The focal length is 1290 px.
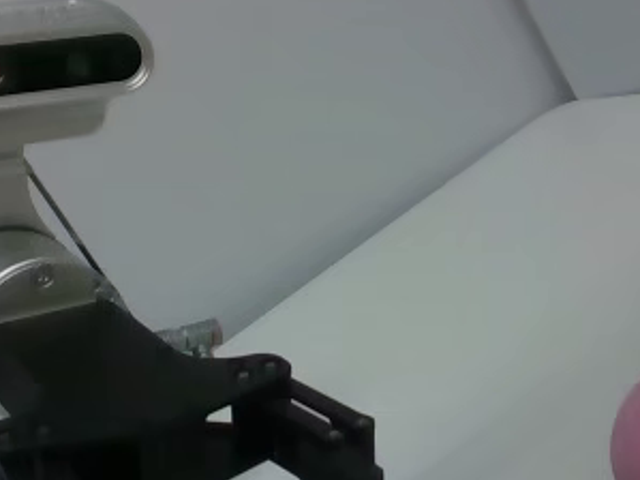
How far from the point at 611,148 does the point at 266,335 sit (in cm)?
25.3

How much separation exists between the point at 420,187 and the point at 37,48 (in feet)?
1.96

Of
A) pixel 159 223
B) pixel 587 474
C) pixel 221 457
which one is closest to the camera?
pixel 221 457

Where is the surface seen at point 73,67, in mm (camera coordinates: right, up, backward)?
(-72, 50, -382)

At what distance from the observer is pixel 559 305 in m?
0.64

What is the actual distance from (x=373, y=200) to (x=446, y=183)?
0.06 m

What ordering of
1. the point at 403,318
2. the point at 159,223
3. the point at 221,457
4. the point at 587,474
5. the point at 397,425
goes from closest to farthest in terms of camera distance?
the point at 221,457, the point at 587,474, the point at 397,425, the point at 403,318, the point at 159,223

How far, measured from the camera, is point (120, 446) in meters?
0.36

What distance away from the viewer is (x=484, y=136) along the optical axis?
0.96m

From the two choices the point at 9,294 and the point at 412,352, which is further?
the point at 412,352

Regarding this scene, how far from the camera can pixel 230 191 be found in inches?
35.64

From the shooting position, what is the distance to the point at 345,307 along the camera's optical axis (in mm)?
820

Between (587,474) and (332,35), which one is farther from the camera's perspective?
(332,35)

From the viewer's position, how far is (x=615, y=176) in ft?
2.51

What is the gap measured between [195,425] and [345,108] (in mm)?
581

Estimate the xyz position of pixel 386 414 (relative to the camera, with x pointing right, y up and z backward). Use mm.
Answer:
(33, -86, -634)

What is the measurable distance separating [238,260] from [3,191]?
1.581 ft

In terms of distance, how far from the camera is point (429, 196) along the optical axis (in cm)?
94.4

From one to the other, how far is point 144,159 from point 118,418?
54.0 centimetres

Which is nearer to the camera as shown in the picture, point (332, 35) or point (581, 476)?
point (581, 476)

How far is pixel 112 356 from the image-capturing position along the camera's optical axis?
383 mm

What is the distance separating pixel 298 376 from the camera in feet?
2.46

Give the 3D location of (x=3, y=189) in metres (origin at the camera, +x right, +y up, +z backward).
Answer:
(-0.105, 0.017, -0.434)
